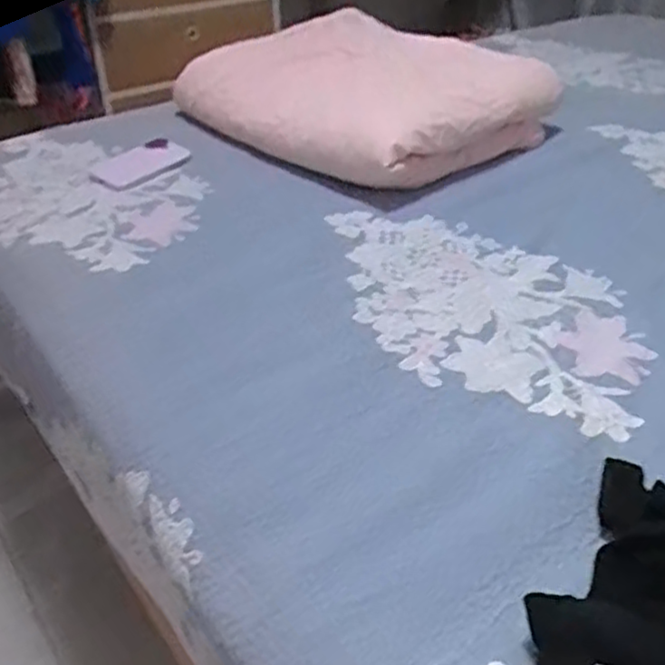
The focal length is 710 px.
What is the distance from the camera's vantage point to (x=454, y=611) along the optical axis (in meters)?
0.471

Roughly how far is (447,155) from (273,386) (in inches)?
19.67

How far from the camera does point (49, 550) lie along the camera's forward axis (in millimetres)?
1356

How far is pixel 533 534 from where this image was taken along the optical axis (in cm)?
52.0

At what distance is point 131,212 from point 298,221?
0.210 m

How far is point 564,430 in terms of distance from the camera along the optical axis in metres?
0.608

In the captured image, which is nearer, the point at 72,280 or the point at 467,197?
the point at 72,280

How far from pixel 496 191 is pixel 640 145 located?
30.5 cm

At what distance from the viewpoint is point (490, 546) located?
0.510 metres

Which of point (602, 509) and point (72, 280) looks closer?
point (602, 509)

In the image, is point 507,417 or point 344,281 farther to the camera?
point 344,281

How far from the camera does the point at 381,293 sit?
2.605 feet

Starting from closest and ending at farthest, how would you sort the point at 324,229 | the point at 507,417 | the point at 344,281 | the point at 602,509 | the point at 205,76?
the point at 602,509 → the point at 507,417 → the point at 344,281 → the point at 324,229 → the point at 205,76

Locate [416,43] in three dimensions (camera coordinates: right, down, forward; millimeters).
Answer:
(142, -491, 1202)

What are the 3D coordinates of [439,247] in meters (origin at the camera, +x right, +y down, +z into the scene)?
(0.133, -0.104, 0.872)

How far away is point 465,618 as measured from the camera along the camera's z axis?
1.529 feet

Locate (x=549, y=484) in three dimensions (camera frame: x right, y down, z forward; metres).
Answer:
(0.172, 0.120, 0.558)

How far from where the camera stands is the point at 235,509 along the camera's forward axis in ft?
1.822

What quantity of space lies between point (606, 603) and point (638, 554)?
0.154 ft

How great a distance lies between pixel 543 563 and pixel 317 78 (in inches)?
30.82

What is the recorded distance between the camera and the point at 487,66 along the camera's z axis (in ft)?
3.576

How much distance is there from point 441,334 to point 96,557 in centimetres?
95.4

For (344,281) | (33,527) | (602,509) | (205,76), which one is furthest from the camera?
(33,527)
